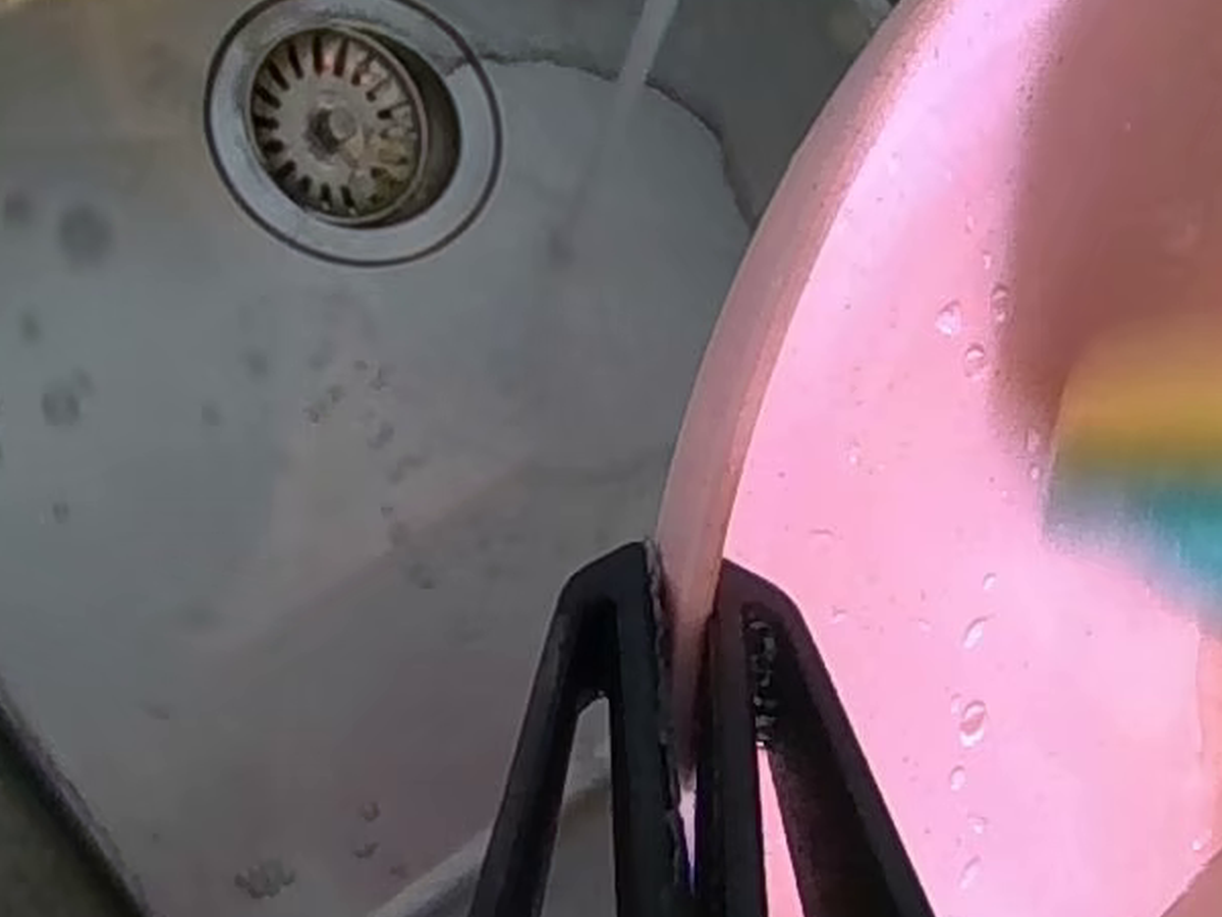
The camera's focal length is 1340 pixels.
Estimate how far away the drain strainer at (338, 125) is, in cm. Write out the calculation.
Real size ≈ 11.9 cm
Edges: (206, 125), (497, 125)
Size in pixels = 497 - 206 = 291 px
Depth = focal length * real size / size in pixels = 1340 * 11.9 / 291 = 54.8 cm
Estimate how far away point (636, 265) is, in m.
0.57
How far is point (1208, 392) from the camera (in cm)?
18.1
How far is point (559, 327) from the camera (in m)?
0.56
